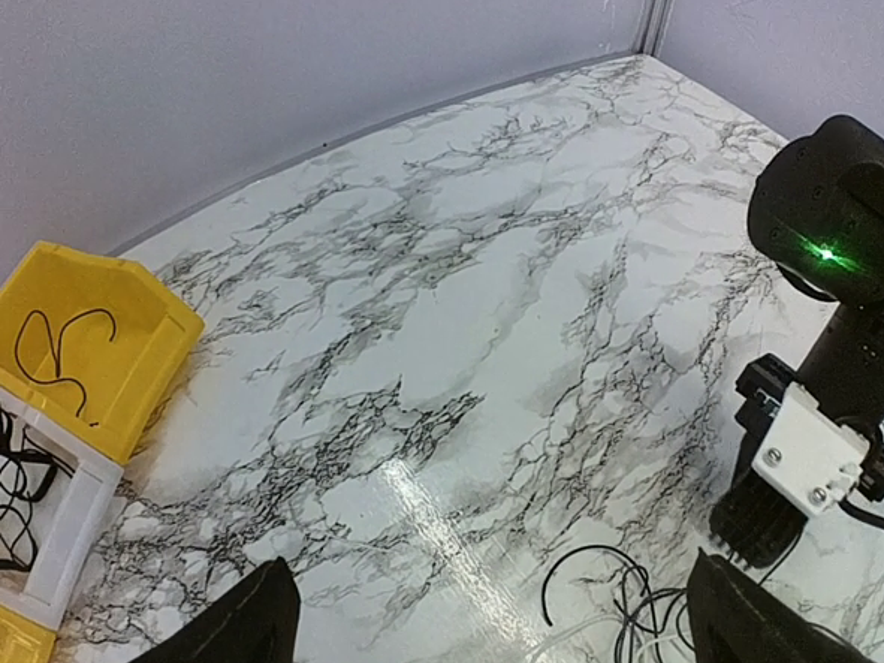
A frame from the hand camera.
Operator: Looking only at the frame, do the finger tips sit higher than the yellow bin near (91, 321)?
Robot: no
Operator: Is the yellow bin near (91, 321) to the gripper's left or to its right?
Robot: left
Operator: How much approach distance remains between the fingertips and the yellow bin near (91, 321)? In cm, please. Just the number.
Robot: 24.9
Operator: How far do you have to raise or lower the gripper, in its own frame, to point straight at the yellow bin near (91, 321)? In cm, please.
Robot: down: 4.7
